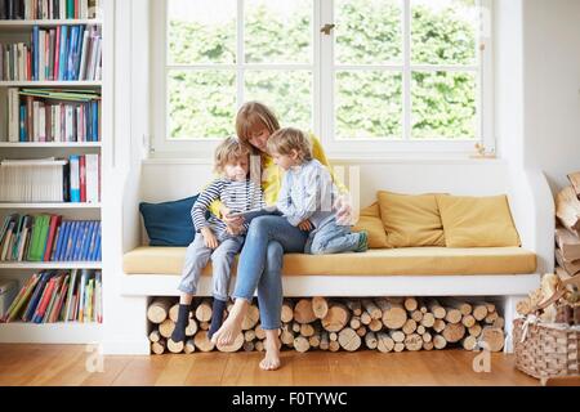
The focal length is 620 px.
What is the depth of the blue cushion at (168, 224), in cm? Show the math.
Endpoints: (139, 204), (193, 204)
Actual size ≈ 28.5 cm
Size in the image = 193 − 139 = 54 px
Distance from the camera = focal length × actual size / size in the image = 620 × 28.5 / 54 = 327.2 cm
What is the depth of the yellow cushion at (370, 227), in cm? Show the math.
Endpoints: (364, 206), (375, 249)
Actual size ≈ 22.7 cm
Size in the image = √((375 − 364)² + (249 − 206)²) = 44 px
Distance from the camera = focal length × actual size / size in the image = 620 × 22.7 / 44 = 319.9 cm
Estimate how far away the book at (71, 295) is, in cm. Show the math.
Endpoints: (78, 270), (66, 321)
Actual size ≈ 27.7 cm
Size in the image = √((78 − 66)² + (321 − 270)²) = 52 px
Distance from the camera = focal length × actual size / size in the image = 620 × 27.7 / 52 = 330.3 cm
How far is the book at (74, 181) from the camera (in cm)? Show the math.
Endpoints: (74, 155), (75, 202)
Actual size ≈ 25.1 cm
Size in the image = √((75 − 74)² + (202 − 155)²) = 47 px
Distance from the camera = focal length × actual size / size in the image = 620 × 25.1 / 47 = 331.1 cm
